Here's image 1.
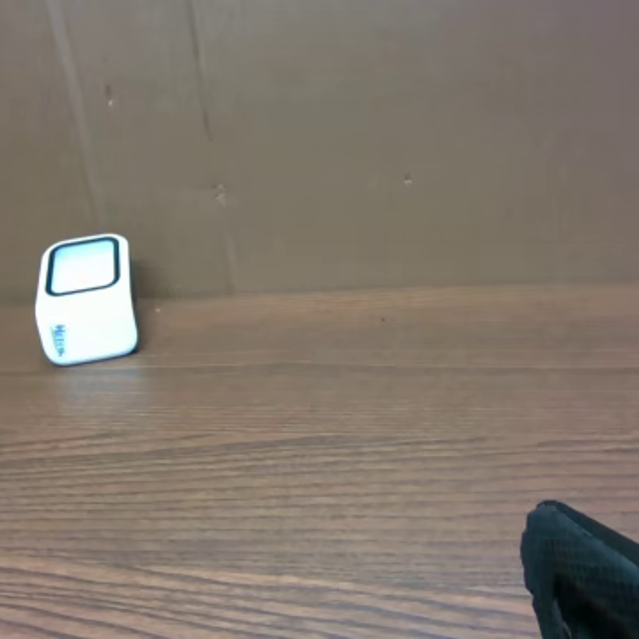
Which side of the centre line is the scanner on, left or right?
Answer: left
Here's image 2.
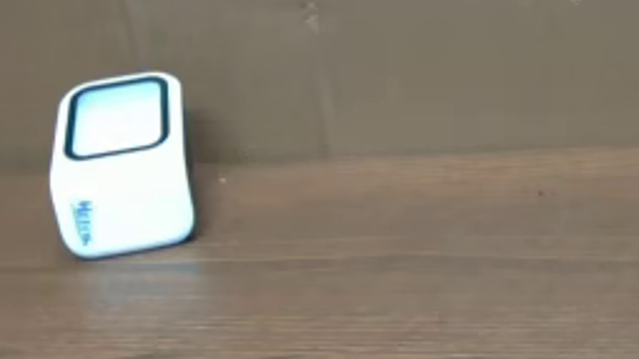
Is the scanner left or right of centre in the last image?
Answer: left
